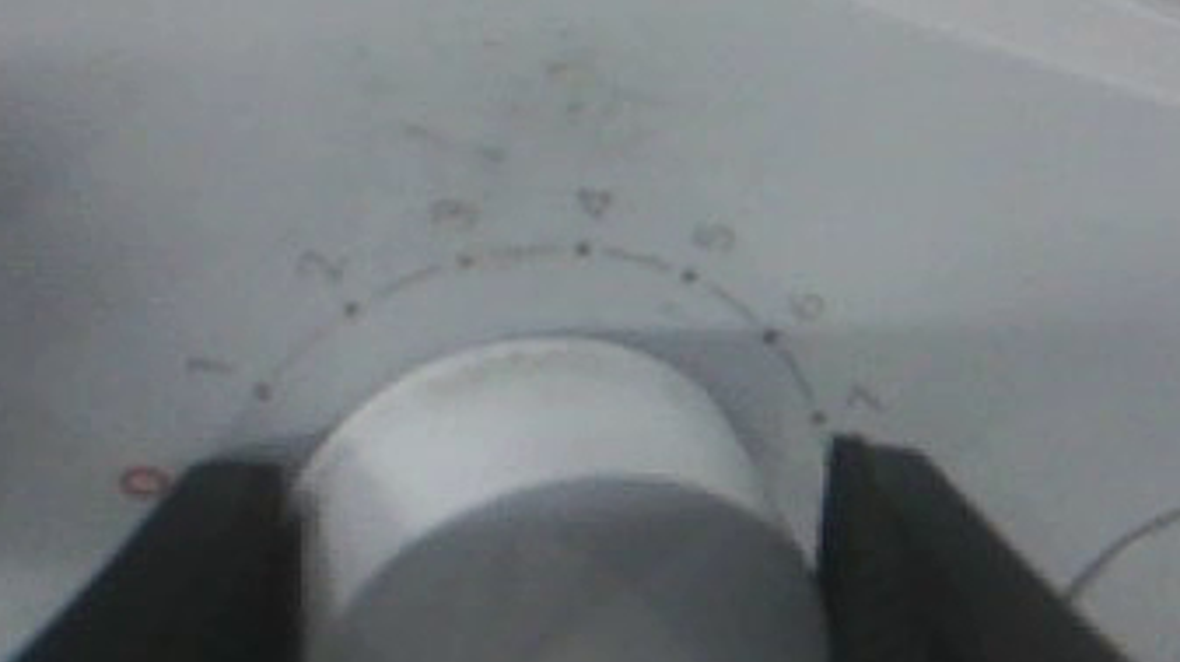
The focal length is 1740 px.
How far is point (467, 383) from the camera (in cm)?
11.5
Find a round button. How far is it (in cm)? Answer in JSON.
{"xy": [565, 642], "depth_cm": 10.8}
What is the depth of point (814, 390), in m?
0.13
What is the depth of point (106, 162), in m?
0.11
